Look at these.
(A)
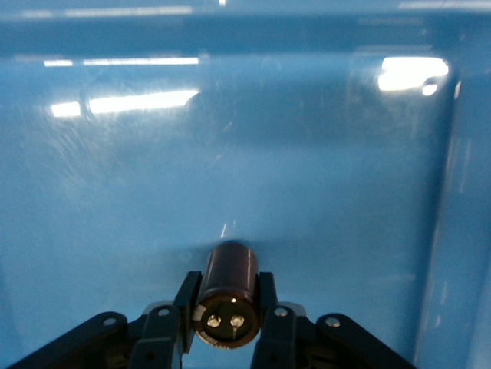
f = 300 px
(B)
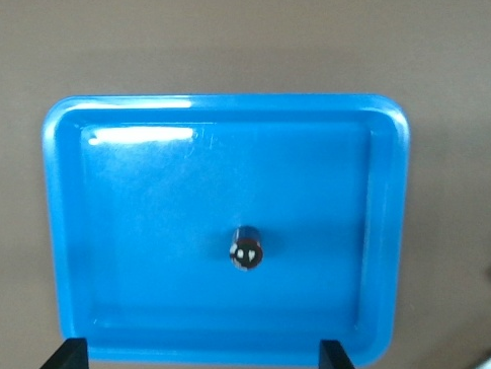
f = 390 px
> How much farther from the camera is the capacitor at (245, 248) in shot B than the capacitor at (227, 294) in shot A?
0.227 m
